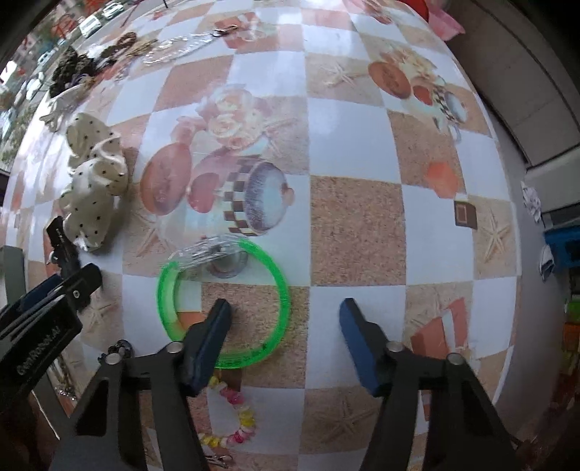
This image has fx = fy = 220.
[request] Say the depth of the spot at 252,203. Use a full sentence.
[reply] The distance between the lens and the spot at 252,203 is 130 mm.
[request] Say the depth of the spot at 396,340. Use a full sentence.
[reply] The distance between the lens and the spot at 396,340 is 121 mm.
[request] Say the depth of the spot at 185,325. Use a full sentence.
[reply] The distance between the lens and the spot at 185,325 is 123 mm.
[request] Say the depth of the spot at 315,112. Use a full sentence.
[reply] The distance between the lens and the spot at 315,112 is 136 mm.
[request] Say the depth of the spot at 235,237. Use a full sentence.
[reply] The distance between the lens and the spot at 235,237 is 128 mm.
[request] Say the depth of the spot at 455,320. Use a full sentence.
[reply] The distance between the lens and the spot at 455,320 is 120 mm.
